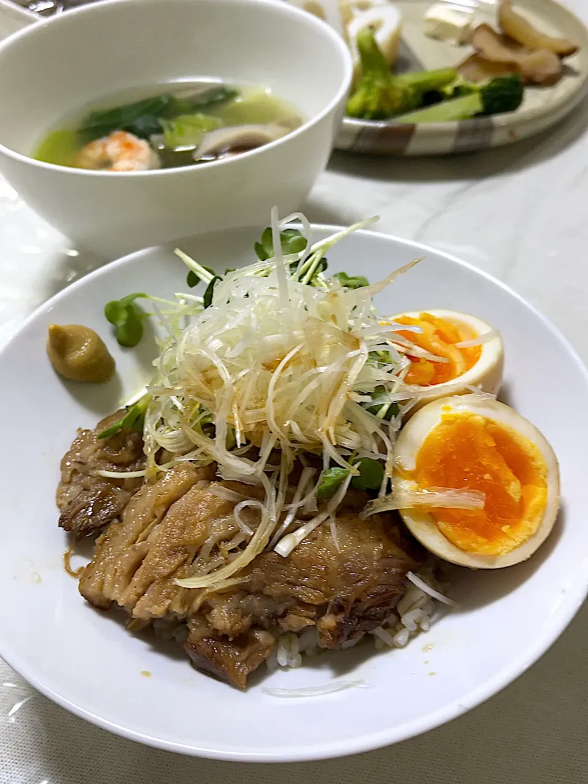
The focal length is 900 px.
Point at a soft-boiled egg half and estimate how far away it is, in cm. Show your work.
Location: (483, 470)
Edge pixels: (431, 403), (523, 559)
Span in the image = sqrt((523 - 431)^2 + (559 - 403)^2) = 181 px
Physical span: about 5.0 cm
Depth = focal length * physical span / span in the image = 900 * 5.0 / 181 = 24.9 cm
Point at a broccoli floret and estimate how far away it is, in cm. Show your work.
Location: (473, 102)
Edge pixels: (397, 120), (523, 88)
Span in the image = sqrt((523 - 397)^2 + (120 - 88)^2) = 130 px
Physical span: about 5.6 cm
Depth = focal length * physical span / span in the image = 900 * 5.6 / 130 = 38.8 cm
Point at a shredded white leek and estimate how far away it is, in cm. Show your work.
Location: (280, 395)
Edge pixels: (230, 583), (299, 213)
Span in the image = sqrt((299 - 230)^2 + (583 - 213)^2) = 376 px
Physical span: about 10.7 cm
Depth = focal length * physical span / span in the image = 900 * 10.7 / 376 = 25.6 cm
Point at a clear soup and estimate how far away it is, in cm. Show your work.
Location: (169, 127)
Edge pixels: (38, 146), (296, 111)
Span in the image = sqrt((296 - 38)^2 + (146 - 111)^2) = 260 px
Physical span: about 10.4 cm
Depth = focal length * physical span / span in the image = 900 * 10.4 / 260 = 36.0 cm
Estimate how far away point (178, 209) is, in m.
0.31
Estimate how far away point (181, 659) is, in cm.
24.4
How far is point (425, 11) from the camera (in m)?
0.47
